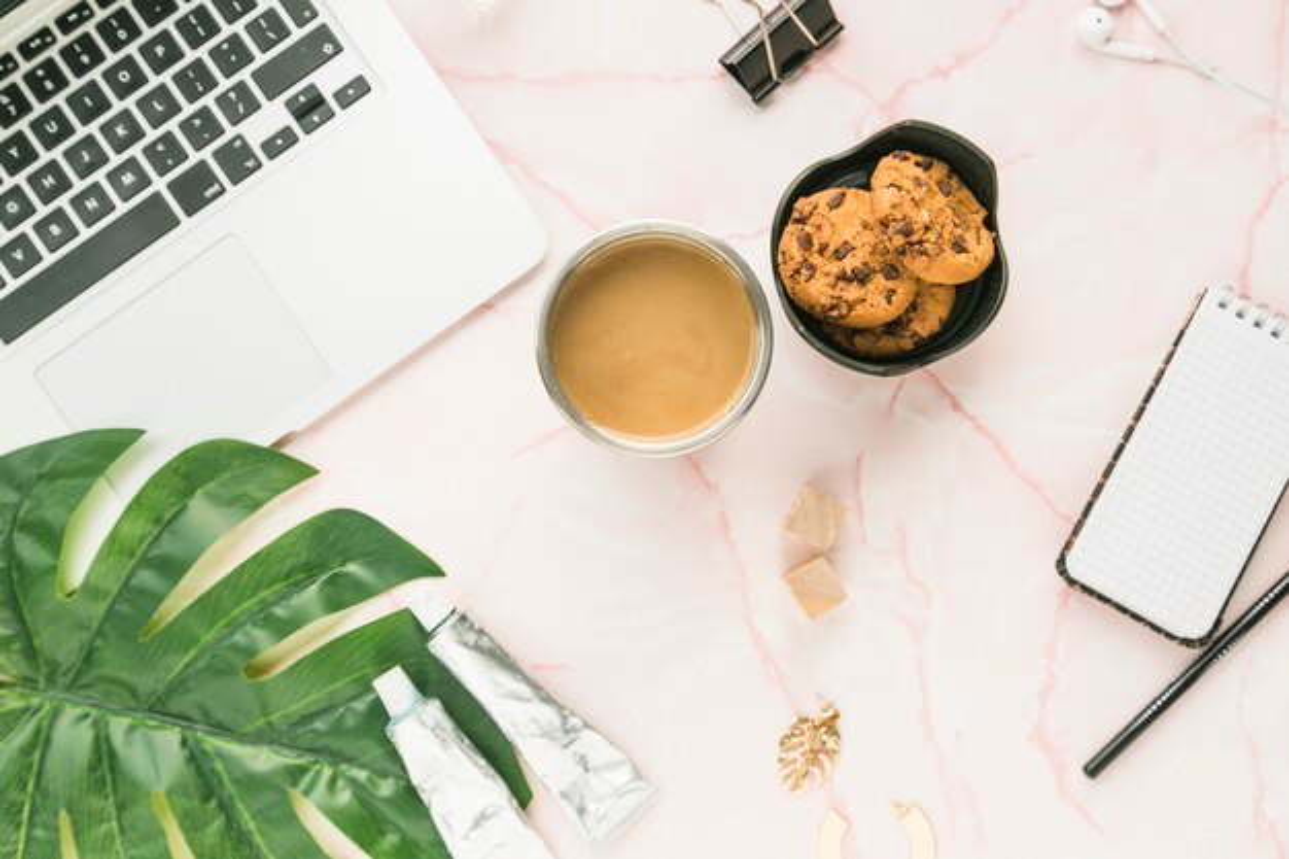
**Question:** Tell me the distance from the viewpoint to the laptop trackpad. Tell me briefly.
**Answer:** Depth: 78.5 cm.

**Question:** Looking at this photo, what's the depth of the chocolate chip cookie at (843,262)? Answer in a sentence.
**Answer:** It's roughly 71.4 cm from the lens.

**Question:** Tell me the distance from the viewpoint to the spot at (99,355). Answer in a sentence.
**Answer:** That's 77.8 cm.

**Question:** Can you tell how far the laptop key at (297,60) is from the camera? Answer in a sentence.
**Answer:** The depth is 76.6 cm.

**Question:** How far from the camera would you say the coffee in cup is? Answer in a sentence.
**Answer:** It's about 74.0 cm away.

